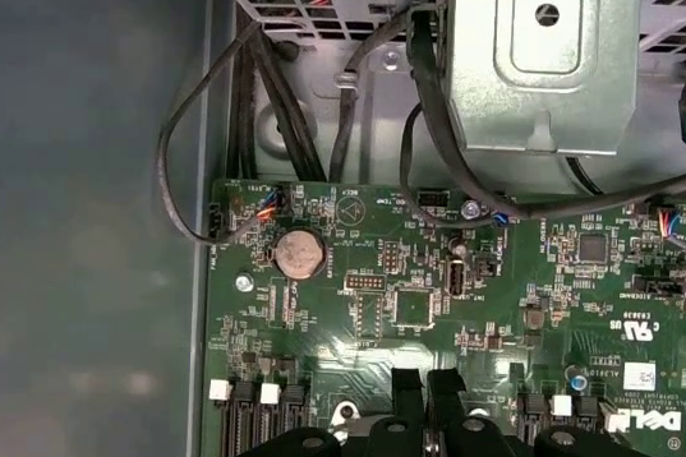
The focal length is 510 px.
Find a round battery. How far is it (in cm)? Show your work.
Position in the image: (299, 253)
Edges: (280, 234), (318, 271)
Span in pixels = √((318 - 280)² + (271 - 234)²) = 53 px
Actual span ≈ 2.2 cm
Distance from the camera = focal length · actual span / span in pixels = 510 · 2.2 / 53 = 21.2 cm
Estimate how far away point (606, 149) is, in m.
0.130
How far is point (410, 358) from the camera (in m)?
0.213
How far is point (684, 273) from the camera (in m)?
0.209
